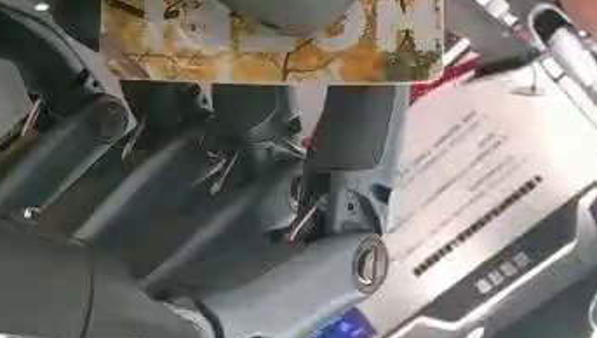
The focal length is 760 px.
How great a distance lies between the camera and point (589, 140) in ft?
18.190

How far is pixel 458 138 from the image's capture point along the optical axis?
561.2 cm

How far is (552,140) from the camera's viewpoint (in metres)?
5.567

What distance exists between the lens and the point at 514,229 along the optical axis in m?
5.432

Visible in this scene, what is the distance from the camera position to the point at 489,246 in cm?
541.1

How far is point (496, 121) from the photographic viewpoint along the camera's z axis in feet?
18.472
